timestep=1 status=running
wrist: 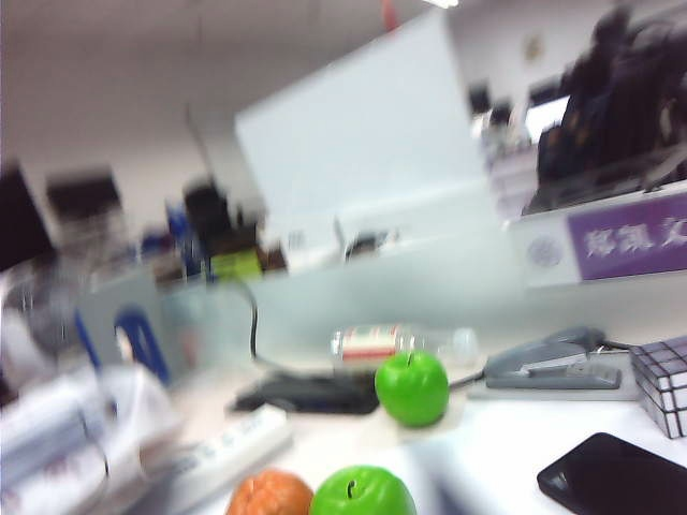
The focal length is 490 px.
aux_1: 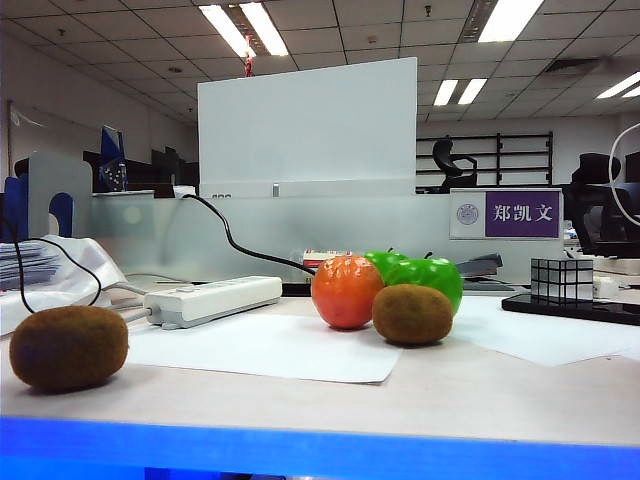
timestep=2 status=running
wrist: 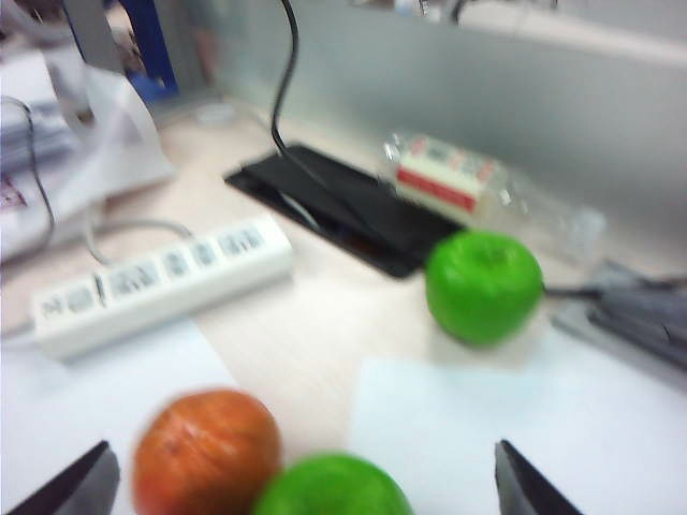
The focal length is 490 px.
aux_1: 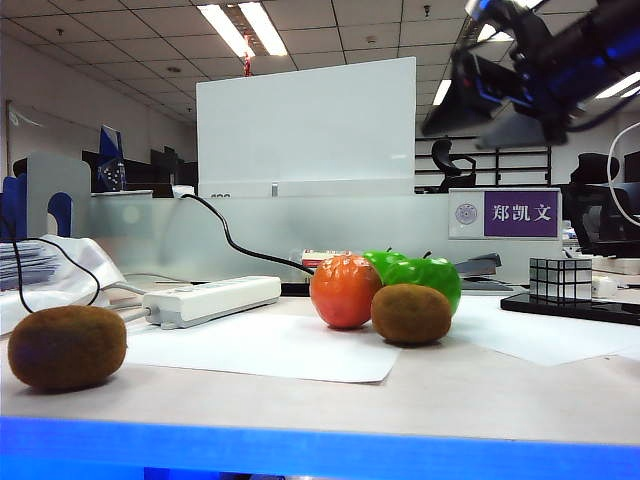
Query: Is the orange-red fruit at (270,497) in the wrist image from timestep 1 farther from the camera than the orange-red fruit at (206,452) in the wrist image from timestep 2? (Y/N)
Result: Y
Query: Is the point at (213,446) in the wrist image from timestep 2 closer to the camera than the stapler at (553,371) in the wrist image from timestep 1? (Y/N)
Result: Y
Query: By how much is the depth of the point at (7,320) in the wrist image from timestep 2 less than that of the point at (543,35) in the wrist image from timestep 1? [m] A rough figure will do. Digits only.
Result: 4.3
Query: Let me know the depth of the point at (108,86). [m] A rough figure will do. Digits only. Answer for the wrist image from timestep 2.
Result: 0.6
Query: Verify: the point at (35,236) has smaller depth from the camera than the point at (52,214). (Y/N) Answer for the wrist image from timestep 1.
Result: Y
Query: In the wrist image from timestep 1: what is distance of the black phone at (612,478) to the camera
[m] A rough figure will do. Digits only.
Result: 0.4
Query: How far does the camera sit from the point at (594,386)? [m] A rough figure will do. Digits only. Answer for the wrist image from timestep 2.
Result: 0.3
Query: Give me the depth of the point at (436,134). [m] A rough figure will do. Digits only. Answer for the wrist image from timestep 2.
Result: 0.5
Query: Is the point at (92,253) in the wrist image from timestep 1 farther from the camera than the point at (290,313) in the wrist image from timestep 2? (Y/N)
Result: Y
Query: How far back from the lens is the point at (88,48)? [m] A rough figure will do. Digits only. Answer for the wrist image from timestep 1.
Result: 4.4
